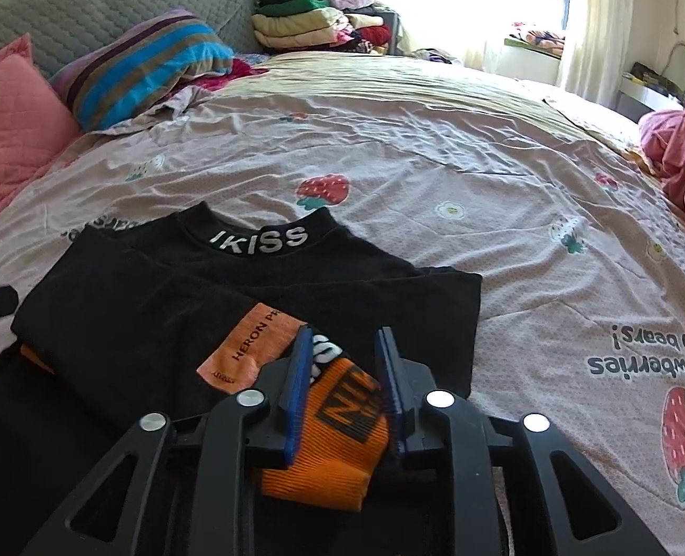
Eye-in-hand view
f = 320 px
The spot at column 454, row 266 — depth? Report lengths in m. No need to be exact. 0.27 m
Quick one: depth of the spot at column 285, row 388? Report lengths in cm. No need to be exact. 9 cm
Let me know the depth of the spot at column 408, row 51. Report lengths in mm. 1896 mm
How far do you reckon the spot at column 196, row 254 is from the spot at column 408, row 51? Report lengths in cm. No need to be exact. 238 cm
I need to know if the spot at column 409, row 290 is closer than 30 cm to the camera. yes
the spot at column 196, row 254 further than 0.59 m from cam no
